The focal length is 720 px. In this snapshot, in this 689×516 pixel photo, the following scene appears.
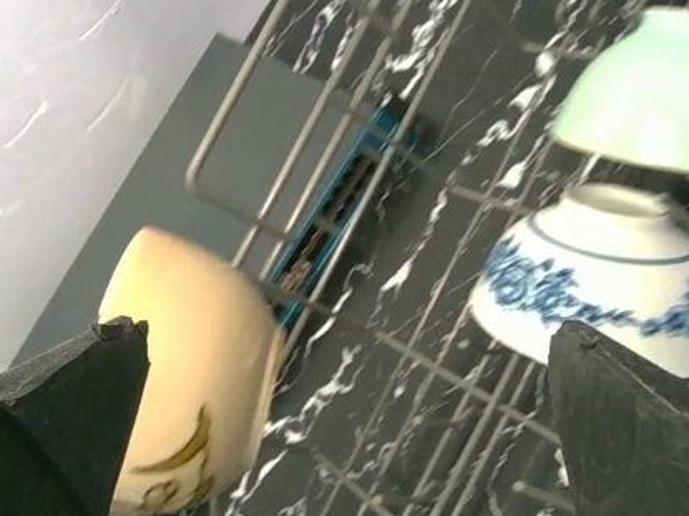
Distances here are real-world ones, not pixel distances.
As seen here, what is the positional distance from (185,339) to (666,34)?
0.778ft

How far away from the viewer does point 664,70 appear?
297mm

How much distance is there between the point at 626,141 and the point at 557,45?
9.16 inches

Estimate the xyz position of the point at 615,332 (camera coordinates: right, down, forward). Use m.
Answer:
(0.107, 0.029, 0.278)

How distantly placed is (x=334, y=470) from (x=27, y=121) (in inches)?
18.59

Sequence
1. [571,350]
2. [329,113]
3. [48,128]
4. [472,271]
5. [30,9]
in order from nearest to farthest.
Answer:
[571,350]
[472,271]
[329,113]
[30,9]
[48,128]

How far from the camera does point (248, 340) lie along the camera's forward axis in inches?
10.73

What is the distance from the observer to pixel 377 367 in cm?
50.6

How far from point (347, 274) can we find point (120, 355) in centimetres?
42.6

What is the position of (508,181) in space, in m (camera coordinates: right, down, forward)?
(0.113, -0.052, 0.489)

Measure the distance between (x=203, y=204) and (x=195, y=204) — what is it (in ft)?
0.041

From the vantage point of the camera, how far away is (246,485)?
55.1 cm

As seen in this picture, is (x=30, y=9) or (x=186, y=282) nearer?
(x=186, y=282)

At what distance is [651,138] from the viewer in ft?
0.955

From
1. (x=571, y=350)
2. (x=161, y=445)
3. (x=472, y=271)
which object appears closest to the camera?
(x=571, y=350)

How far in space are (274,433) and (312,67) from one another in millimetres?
347

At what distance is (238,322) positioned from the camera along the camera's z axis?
0.893 feet

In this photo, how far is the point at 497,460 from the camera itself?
421mm

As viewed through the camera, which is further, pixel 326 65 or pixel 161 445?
pixel 326 65

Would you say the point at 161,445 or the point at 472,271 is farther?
the point at 472,271

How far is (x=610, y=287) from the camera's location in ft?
0.920

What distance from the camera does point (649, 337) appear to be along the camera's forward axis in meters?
0.277

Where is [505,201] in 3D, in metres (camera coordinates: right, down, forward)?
(0.110, -0.038, 0.483)
